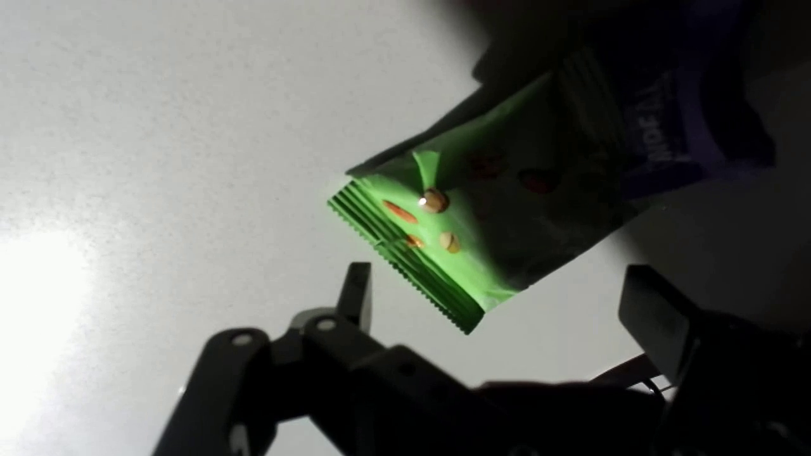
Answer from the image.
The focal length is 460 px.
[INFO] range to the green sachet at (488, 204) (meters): 0.159
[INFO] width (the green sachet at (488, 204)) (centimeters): 9.0
